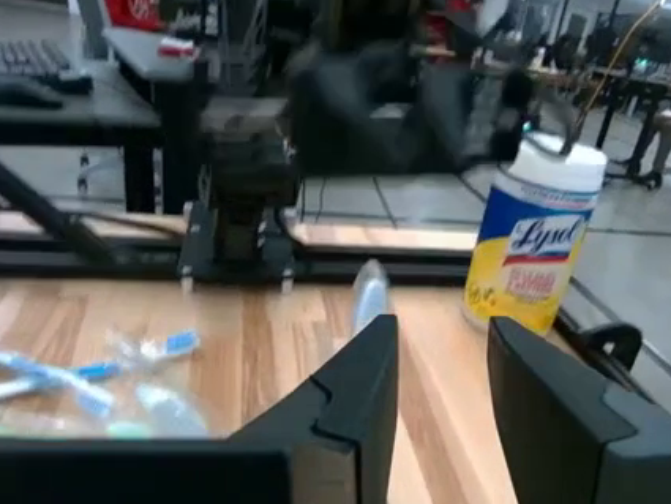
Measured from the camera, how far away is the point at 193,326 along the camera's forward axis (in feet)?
1.714

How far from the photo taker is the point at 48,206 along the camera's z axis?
21.19 inches

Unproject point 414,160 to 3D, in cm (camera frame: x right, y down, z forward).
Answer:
(3.6, -4.1, 22.8)

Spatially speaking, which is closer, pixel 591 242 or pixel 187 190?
pixel 187 190

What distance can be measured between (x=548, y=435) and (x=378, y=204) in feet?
11.153

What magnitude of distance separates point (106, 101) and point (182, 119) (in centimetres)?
14.7

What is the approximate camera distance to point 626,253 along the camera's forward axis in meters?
3.292

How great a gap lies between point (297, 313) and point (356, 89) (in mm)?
357

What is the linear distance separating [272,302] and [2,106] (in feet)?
2.034

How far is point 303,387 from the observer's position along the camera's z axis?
74mm

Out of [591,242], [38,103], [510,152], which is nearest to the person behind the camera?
[510,152]

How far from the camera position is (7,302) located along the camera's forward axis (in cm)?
52.6

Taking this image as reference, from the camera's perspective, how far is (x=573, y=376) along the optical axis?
0.072 m

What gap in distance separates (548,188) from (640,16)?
530.4 cm

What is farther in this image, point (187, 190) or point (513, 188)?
point (187, 190)

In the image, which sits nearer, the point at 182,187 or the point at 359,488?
the point at 359,488

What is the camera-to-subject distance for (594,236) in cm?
353.5

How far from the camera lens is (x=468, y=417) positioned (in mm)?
442

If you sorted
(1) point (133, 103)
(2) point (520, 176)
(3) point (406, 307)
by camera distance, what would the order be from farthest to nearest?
(1) point (133, 103), (3) point (406, 307), (2) point (520, 176)

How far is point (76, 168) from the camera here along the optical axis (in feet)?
10.472

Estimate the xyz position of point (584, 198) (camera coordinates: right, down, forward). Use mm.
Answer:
(247, -53, 482)

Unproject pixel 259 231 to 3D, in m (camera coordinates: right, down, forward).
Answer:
(-0.085, -0.024, 0.600)

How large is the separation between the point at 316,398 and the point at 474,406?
0.424m
